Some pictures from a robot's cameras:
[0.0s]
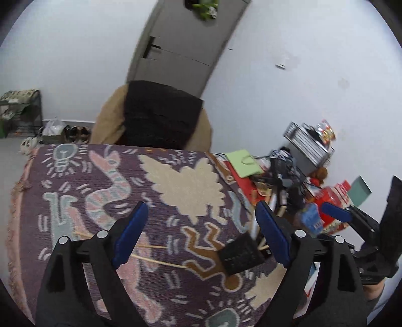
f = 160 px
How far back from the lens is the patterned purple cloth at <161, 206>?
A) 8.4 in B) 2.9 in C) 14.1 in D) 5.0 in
C

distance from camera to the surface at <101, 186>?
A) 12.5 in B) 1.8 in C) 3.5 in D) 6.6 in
A

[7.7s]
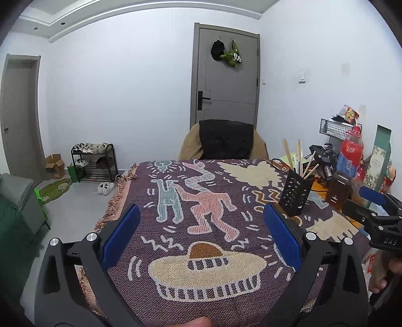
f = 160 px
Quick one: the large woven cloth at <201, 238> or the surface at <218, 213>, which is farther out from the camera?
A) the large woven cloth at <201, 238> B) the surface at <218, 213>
B

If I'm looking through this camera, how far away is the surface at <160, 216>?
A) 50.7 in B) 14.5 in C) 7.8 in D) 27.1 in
B

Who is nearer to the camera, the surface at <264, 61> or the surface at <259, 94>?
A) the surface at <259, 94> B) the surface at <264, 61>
B

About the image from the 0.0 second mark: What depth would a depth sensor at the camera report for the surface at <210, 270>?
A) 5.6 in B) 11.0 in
B

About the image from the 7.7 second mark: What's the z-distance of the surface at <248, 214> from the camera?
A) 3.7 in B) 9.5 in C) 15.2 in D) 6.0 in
C

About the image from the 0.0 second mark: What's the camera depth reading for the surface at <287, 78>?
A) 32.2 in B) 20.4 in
A

